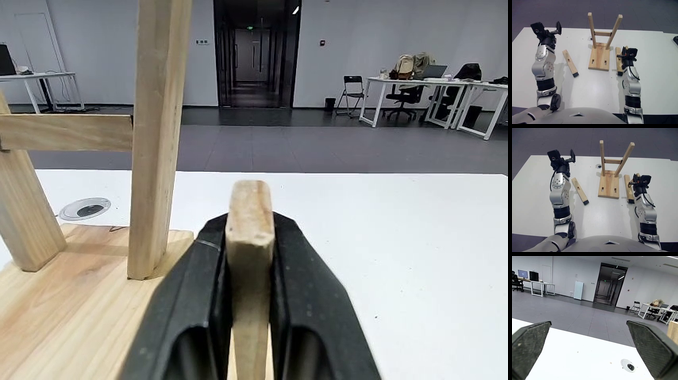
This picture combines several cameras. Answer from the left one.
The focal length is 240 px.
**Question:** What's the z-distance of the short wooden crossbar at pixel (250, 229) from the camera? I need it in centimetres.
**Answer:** Around 6.6 centimetres

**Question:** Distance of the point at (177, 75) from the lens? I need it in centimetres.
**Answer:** Around 13.8 centimetres

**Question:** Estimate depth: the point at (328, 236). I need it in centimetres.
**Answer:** Around 26.2 centimetres

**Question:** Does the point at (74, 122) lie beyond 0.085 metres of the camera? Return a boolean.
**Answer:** True

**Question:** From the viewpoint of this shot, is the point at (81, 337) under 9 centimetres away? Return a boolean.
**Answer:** False

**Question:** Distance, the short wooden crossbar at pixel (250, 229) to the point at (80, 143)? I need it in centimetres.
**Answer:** Around 15.2 centimetres

